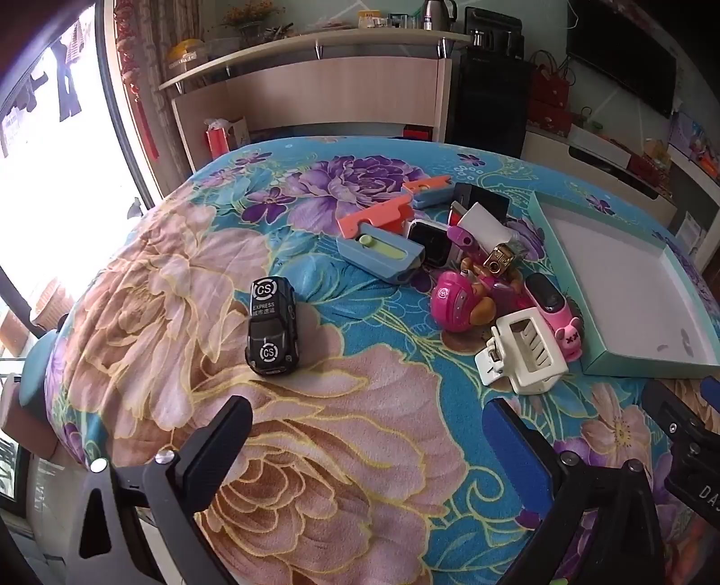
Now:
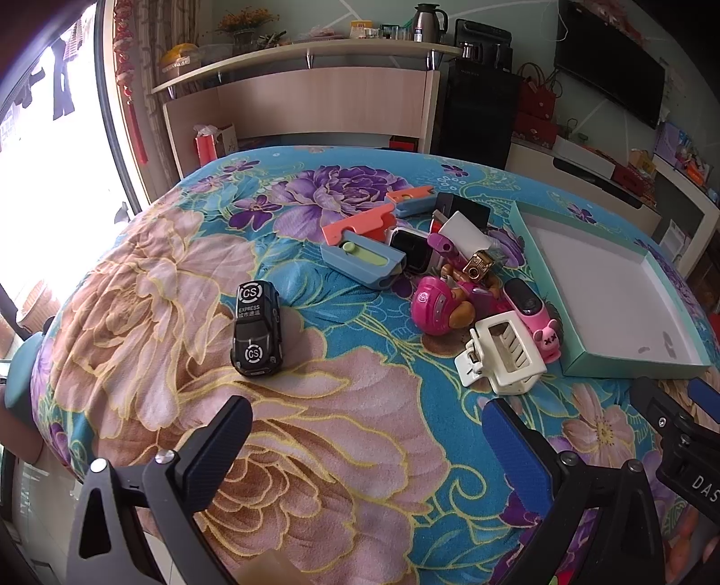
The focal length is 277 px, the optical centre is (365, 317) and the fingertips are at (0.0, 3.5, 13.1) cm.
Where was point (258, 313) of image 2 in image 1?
[272, 311]
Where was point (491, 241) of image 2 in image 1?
[511, 233]
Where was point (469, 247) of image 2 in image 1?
[489, 240]
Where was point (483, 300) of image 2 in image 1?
[504, 296]
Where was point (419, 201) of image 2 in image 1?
[436, 191]
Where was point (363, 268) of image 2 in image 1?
[381, 262]
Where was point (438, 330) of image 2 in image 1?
[459, 327]
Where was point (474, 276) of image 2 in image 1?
[495, 270]
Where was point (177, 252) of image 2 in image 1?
[189, 248]
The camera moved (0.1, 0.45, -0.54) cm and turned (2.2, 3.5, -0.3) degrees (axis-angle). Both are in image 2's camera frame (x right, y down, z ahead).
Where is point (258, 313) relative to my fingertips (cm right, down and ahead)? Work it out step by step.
Same point in image 1: (272, 311)
Lens distortion: small
Corrected for the turn = (272, 311) rotated by (-2.2, -3.5, 0.3) degrees = (253, 321)
Shift in y = 321 - 313 = 8 px, too small to triangulate
Estimated depth ~ 16.7 cm
Right of the camera ~ -6.8 cm
Down from the camera ~ -0.2 cm
From the fingertips = (right, down, depth) - fingertips = (-6.8, -0.2, 16.7) - (0.0, 3.5, 13.1) = (-6.8, -3.7, 3.6) cm
Is that point where the fingertips would close? no
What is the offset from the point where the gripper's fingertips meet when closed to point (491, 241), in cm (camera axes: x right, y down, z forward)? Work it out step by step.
Same point in image 1: (511, 233)
Lens distortion: too large to triangulate
Estimated depth ~ 21.7 cm
Right of the camera ~ 11.0 cm
Down from the camera ~ -6.6 cm
From the fingertips = (right, down, depth) - fingertips = (11.0, -6.6, 21.7) - (0.0, 3.5, 13.1) = (11.0, -10.1, 8.6) cm
Is that point where the fingertips would close? no
